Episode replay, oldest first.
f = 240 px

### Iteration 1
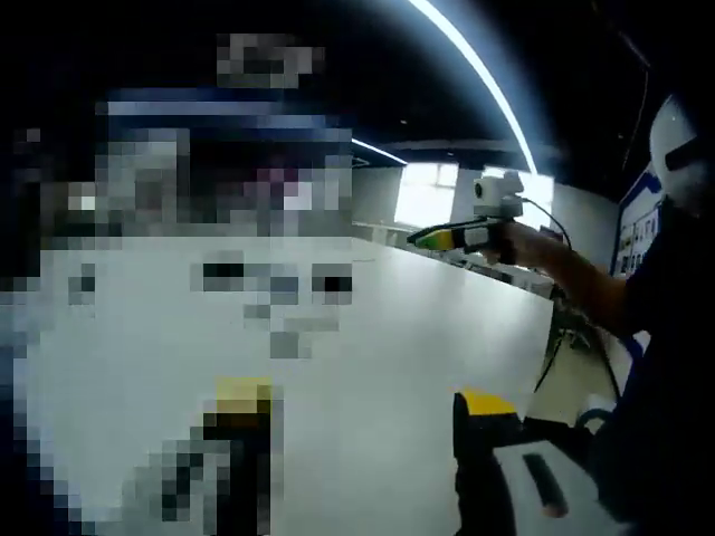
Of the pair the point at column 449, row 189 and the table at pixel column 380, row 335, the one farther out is the point at column 449, row 189.
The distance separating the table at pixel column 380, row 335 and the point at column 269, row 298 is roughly 172mm.
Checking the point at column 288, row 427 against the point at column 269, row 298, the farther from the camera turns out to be the point at column 269, row 298.

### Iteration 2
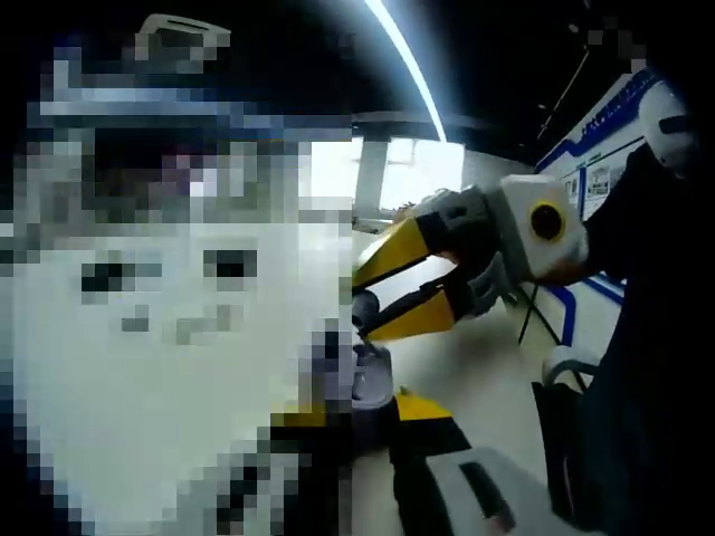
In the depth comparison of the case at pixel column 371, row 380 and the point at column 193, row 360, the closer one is the case at pixel column 371, row 380.

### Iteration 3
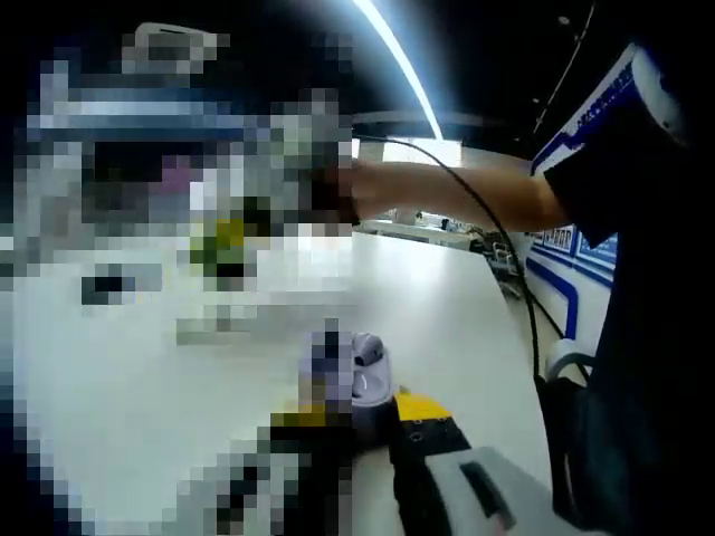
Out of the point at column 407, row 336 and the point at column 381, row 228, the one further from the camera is the point at column 381, row 228.
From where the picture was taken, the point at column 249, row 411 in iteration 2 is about 96mm away.
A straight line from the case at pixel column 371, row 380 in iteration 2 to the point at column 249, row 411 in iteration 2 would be 66mm long.
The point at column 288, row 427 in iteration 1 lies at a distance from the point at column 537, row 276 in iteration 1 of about 2393mm.
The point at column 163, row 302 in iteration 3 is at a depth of 186mm.
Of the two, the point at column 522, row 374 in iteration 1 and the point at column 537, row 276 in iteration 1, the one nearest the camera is the point at column 522, row 374 in iteration 1.
